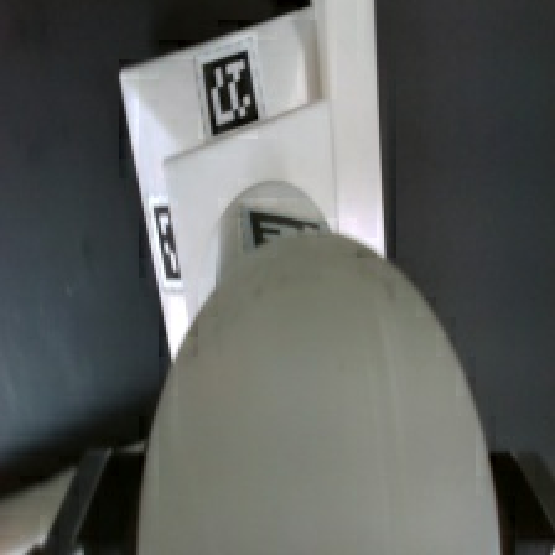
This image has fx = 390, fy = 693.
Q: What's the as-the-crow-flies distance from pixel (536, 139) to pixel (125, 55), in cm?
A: 21.5 centimetres
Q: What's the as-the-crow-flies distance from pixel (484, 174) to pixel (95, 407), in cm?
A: 22.3 centimetres
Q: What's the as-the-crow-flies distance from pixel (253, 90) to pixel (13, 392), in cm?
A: 15.5 centimetres
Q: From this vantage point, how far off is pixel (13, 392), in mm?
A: 205 millimetres
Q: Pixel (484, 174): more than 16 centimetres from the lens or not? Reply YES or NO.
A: YES
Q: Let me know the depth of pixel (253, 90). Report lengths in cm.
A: 17.7 centimetres
